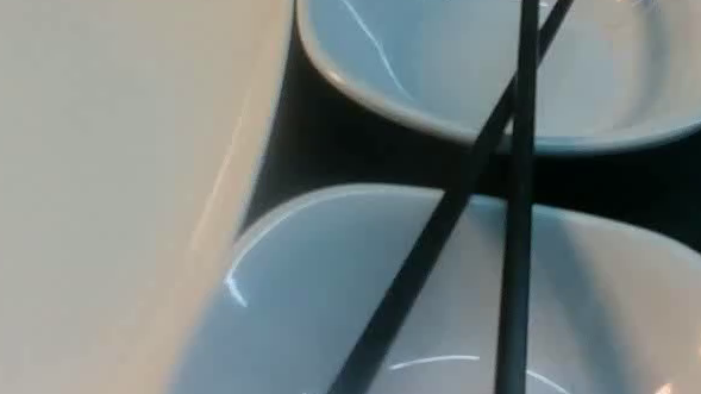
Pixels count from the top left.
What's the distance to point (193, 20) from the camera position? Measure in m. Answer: approximately 0.326 meters
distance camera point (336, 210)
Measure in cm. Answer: approximately 24.8 centimeters
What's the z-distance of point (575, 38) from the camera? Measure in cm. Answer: approximately 34.6 centimeters
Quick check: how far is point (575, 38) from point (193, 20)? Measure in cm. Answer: approximately 12.0 centimeters
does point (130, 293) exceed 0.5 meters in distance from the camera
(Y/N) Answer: N
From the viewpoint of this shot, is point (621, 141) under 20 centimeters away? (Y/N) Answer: N
